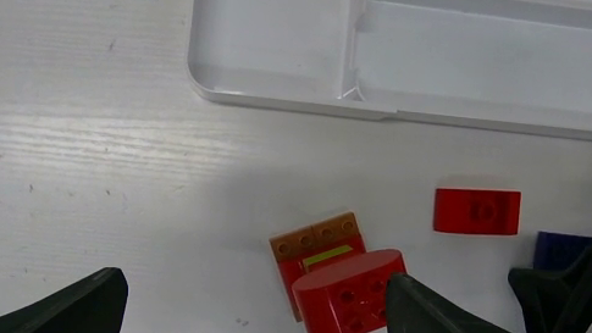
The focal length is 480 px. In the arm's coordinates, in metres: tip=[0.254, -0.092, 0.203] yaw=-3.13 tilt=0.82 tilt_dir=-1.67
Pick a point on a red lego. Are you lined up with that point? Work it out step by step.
Red lego: pixel (472, 211)
Going straight down, the gripper lands at: (228, 231)
Offset right in the picture ≈ 0.171 m
Offset up in the picture ≈ 0.016 m
Picture right, in the arm's axes = (cos(yaw), sin(yaw)) = (cos(-3.13), sin(-3.13)) = (-1.000, -0.012)
Picture up, in the arm's axes = (-sin(yaw), cos(yaw)) = (0.012, -1.000)
Move = offset right * picture right + offset up * picture up = 0.171 * (-1.000, -0.012) + 0.016 * (0.012, -1.000) = (-0.171, -0.018) m
Goal = tip + move = (0.254, -0.092) + (-0.171, -0.018) = (0.083, -0.110) m
Distance to move = sqrt((-0.171)^2 + (-0.018)^2) = 0.172 m
Lined up (within 0.02 m)? 0.172 >= 0.02, so no
